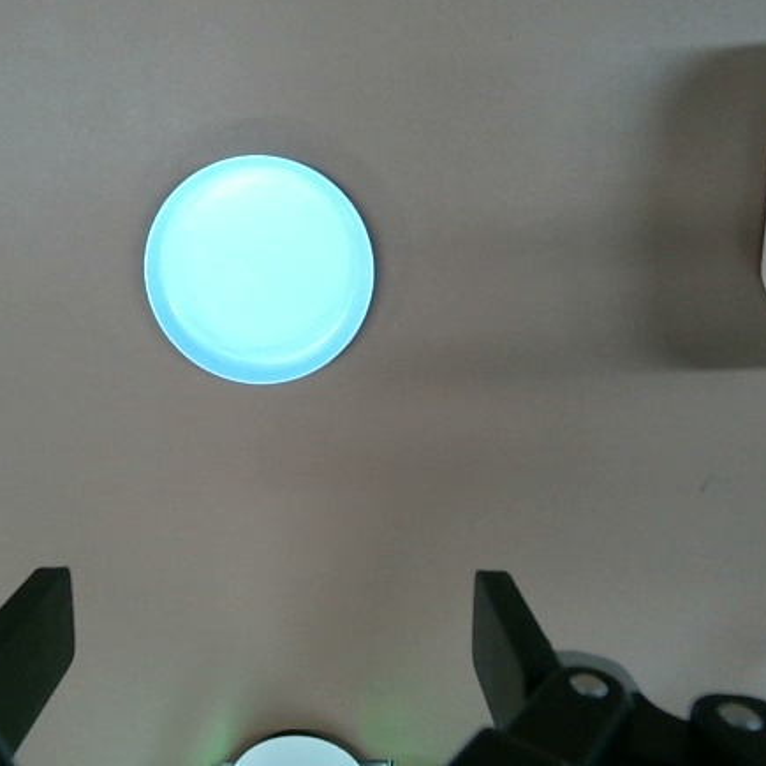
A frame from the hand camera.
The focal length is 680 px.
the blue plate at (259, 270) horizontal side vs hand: left
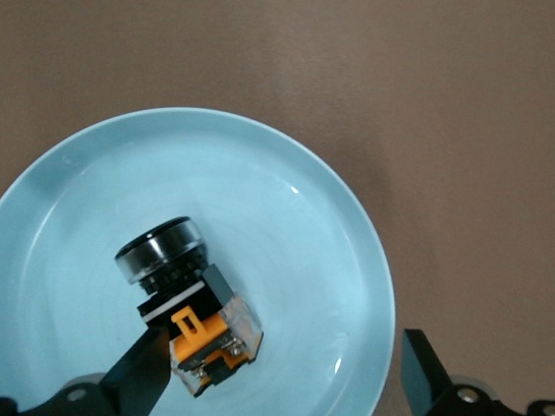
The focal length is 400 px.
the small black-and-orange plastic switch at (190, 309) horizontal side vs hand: left
